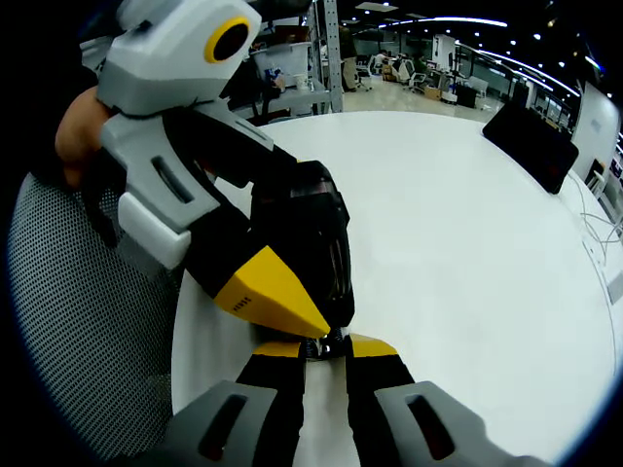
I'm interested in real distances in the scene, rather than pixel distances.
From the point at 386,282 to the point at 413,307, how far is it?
2.7 centimetres

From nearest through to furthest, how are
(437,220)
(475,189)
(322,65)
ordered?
(437,220), (475,189), (322,65)

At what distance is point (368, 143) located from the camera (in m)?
0.281

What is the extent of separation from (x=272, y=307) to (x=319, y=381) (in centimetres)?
7.1

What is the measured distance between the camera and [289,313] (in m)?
0.077

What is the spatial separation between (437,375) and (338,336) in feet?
0.241

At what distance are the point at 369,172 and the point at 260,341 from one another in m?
0.207

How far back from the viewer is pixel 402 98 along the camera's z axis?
9.943 feet

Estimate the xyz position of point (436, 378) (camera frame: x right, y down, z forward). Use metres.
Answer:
(0.075, 0.089, 0.094)

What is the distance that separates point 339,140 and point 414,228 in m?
0.195

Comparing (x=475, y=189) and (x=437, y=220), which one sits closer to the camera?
(x=437, y=220)

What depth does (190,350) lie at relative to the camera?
119 millimetres

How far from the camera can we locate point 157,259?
0.060 metres

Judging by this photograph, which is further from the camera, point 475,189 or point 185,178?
point 475,189

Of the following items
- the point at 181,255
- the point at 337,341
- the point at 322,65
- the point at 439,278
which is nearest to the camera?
the point at 181,255

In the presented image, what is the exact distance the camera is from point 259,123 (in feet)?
2.400

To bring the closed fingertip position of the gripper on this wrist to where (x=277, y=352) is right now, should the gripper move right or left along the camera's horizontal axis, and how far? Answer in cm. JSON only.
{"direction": "left", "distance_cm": 2.3}

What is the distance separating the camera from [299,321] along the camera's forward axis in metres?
0.080

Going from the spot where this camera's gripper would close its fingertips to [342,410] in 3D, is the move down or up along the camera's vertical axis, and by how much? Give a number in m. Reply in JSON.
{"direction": "down", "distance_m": 0.040}

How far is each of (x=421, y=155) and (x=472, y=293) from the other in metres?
0.208

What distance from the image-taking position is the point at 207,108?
0.100 metres

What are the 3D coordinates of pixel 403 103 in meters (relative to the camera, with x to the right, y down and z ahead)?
(1.450, -2.345, 2.795)

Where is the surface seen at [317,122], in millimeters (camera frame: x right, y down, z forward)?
(-3, -229, 358)

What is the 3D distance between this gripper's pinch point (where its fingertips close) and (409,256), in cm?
8.9

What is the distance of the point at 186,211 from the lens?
0.063 metres

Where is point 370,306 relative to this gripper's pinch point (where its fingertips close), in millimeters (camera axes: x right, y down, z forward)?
(31, -15, 8)

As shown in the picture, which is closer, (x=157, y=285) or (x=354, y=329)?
(x=354, y=329)
